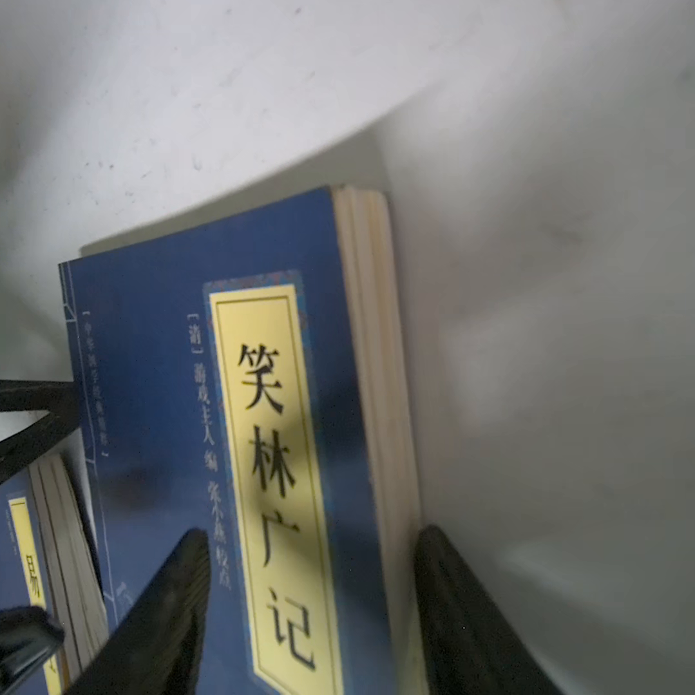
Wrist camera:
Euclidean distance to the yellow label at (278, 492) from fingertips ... 0.5 inches
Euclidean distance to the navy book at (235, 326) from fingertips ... 1.9 inches
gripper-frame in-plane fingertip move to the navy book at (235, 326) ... 0.6 inches to the left and 1.5 inches up
